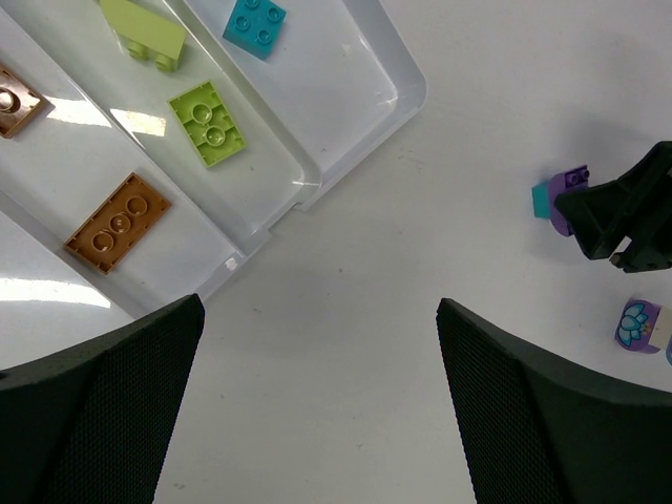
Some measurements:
Input: how far do I still have to push forward to be even with the teal brick at (255,24)
Answer in millimeters.
Output: 208
Input: how far is the teal brick at (255,24) off the gripper centerline, left or right (millimeters)? Count right as positive.
Output: -49
